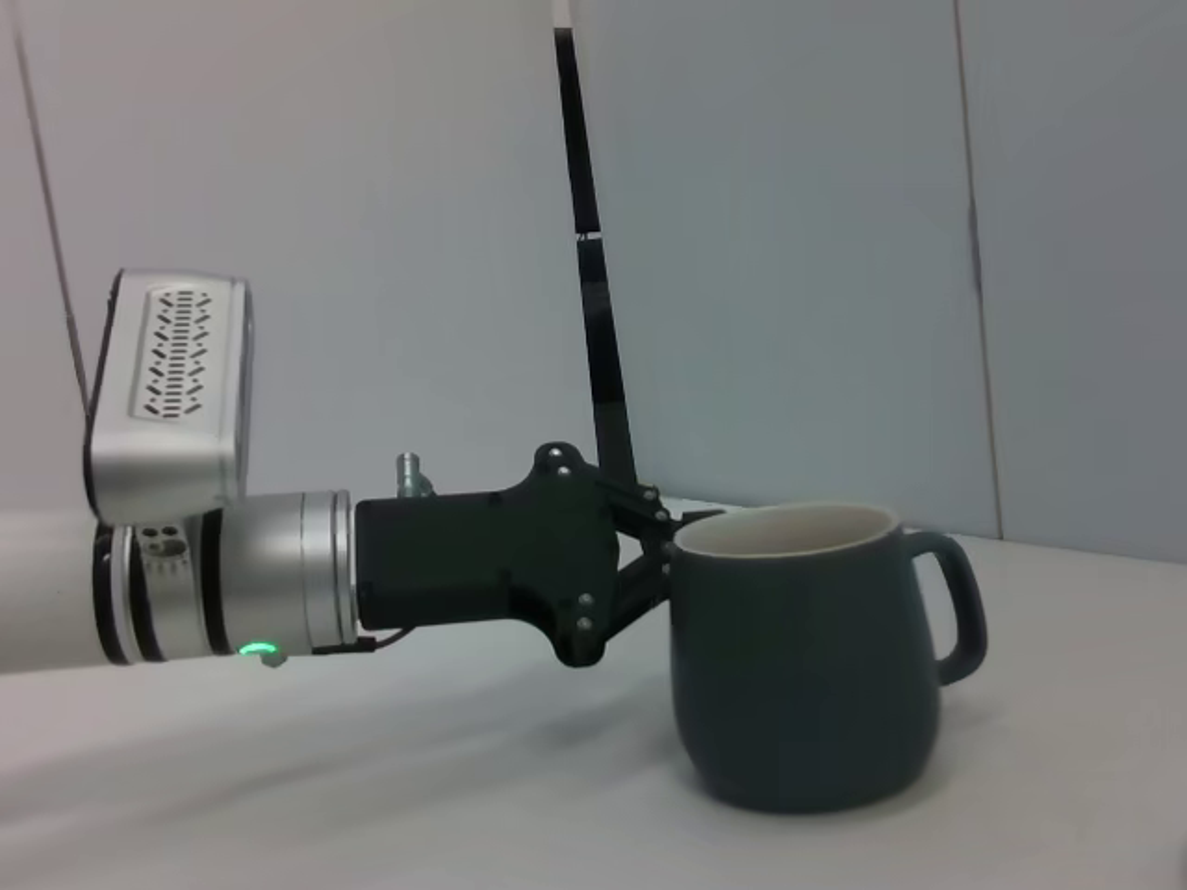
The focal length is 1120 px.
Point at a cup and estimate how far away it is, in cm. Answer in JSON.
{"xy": [798, 686], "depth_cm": 36.9}
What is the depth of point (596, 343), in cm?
102.2
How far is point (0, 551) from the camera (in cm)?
38.0
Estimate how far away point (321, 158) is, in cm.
85.7
